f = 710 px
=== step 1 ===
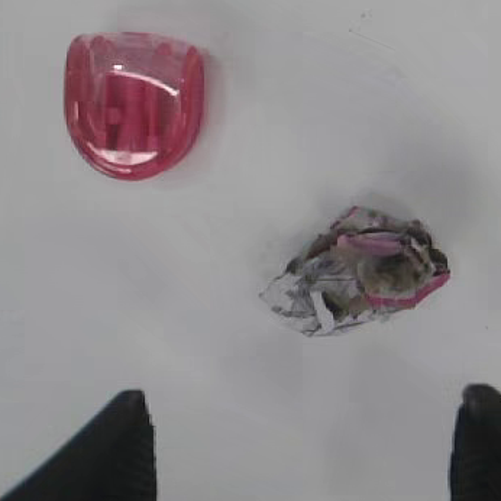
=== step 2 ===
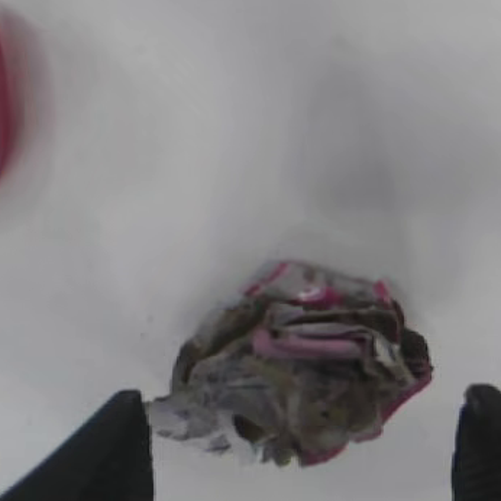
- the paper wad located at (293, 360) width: 0.048 metres
